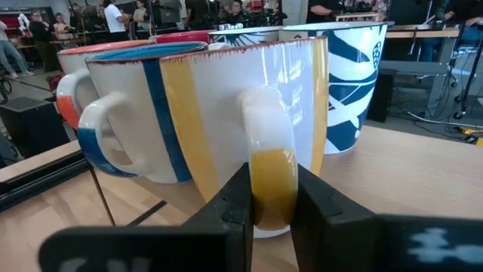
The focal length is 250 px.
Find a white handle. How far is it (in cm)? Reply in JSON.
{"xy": [269, 128], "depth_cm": 7.7}
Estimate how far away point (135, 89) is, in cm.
15.2
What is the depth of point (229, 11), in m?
3.863
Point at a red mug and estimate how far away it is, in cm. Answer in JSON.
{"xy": [182, 36], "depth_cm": 31.4}
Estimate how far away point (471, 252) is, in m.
0.035
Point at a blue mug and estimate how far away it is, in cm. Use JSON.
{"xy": [356, 37], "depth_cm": 17.1}
